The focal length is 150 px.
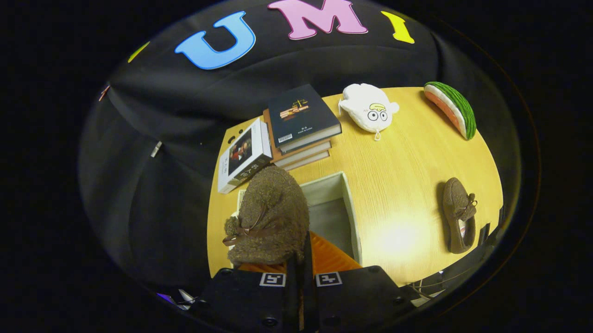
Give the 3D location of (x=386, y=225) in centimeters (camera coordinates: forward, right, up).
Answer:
(29.8, 20.0, -14.2)

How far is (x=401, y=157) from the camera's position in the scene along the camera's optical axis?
0.353m

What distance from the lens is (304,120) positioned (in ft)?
1.203

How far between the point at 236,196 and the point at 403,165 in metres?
0.527

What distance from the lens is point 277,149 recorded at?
1.300 feet

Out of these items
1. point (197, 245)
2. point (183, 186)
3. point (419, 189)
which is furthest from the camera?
point (183, 186)

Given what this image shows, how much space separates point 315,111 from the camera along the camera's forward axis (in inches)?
14.62

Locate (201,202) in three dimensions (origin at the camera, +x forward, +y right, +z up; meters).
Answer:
(0.763, -0.607, -0.212)

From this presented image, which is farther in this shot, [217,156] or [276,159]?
[217,156]

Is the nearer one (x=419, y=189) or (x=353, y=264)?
(x=353, y=264)

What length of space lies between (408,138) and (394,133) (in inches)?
1.83

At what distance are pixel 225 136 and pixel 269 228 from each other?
0.734 m

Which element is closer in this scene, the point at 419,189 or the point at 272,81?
the point at 419,189

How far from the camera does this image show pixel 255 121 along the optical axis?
1.481 ft

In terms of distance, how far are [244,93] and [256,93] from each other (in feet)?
0.183

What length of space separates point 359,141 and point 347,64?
1.439 feet

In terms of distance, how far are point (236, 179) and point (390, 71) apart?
2.888 ft

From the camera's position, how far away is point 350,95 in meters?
0.380

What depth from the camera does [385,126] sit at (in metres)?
0.370

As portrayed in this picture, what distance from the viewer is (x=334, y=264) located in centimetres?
8.0

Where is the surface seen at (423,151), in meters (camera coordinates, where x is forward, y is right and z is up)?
(0.331, 0.353, 0.068)

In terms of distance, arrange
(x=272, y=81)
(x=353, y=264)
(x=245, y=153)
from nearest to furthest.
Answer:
(x=353, y=264), (x=245, y=153), (x=272, y=81)

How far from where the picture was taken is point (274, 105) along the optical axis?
1.477 feet
